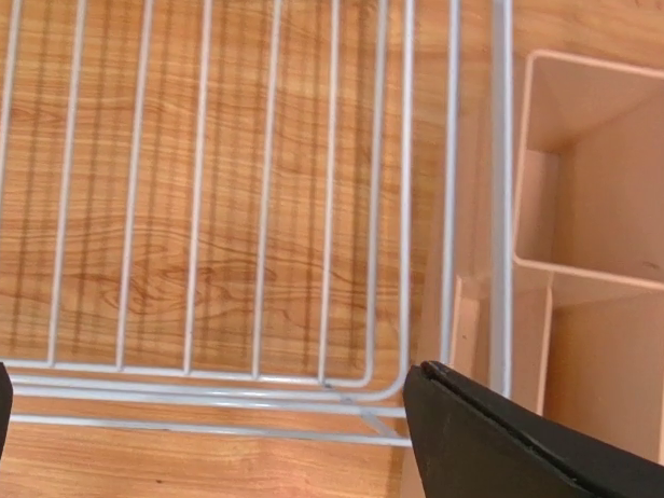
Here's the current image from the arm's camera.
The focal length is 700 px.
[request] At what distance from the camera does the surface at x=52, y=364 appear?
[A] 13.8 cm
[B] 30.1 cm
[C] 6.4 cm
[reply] [B]
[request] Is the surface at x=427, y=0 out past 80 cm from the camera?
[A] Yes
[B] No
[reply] [B]
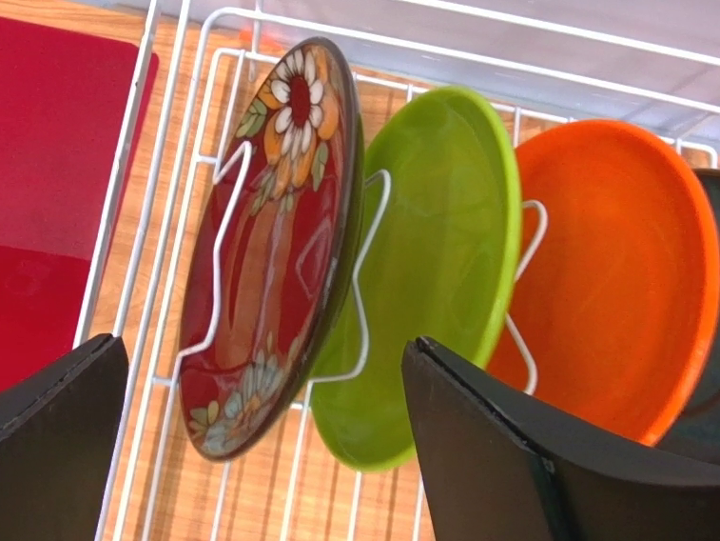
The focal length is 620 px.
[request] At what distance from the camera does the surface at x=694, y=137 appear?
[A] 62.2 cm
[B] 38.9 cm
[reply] [B]
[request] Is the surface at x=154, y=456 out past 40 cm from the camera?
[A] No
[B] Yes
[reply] [A]
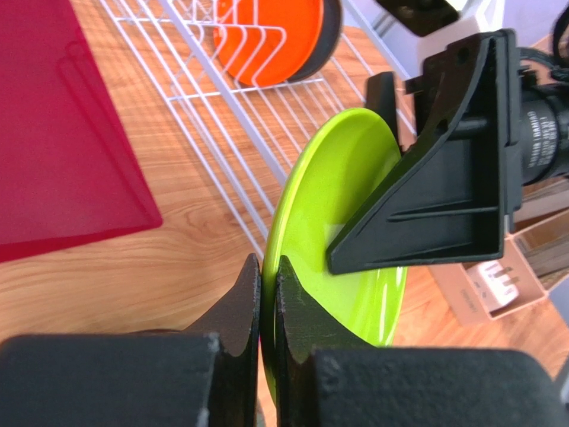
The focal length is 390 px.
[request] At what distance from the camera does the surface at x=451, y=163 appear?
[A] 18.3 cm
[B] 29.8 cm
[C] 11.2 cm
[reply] [A]
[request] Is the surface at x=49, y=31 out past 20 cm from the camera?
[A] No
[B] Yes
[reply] [B]
